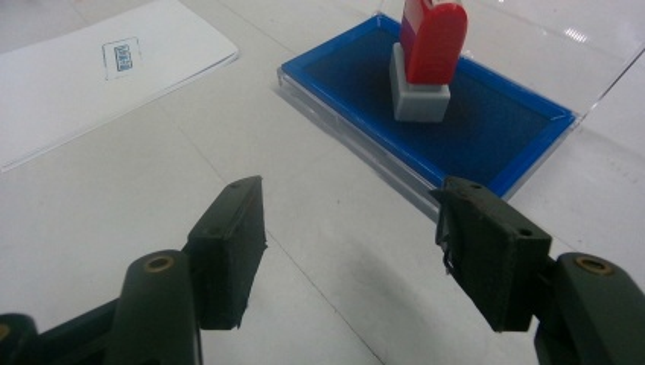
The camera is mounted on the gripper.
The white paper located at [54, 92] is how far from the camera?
20.4 cm

